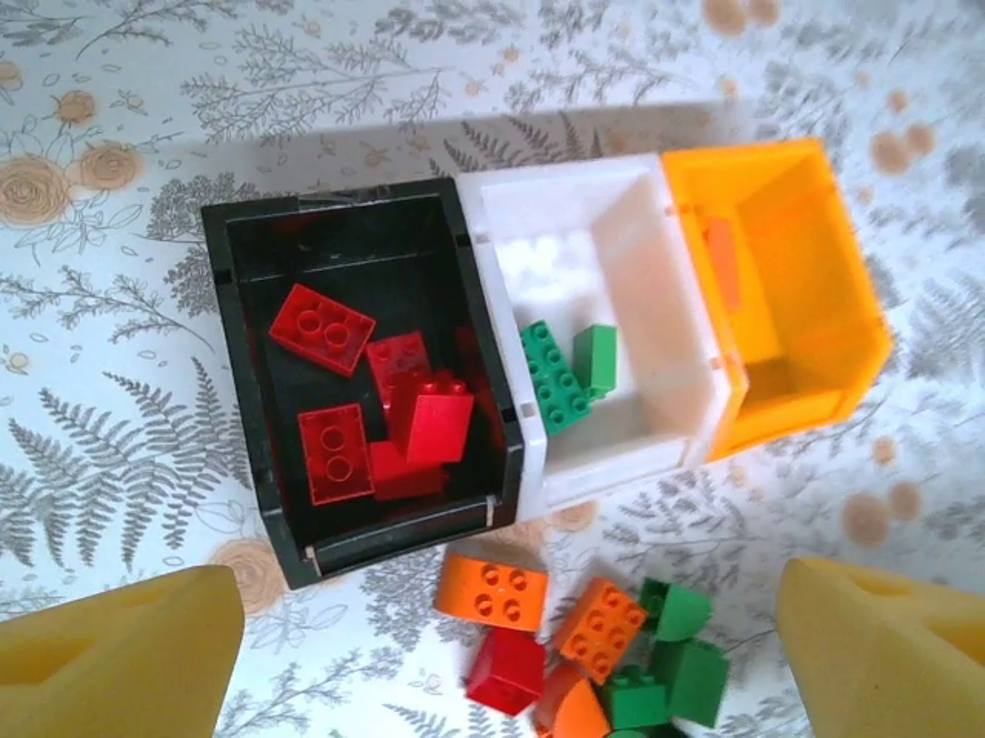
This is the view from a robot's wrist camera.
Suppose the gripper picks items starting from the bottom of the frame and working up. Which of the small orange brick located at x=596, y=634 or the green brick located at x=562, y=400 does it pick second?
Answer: the green brick
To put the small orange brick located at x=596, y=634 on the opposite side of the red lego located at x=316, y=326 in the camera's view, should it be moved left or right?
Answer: left
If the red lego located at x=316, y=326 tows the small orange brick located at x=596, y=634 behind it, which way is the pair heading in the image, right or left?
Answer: left
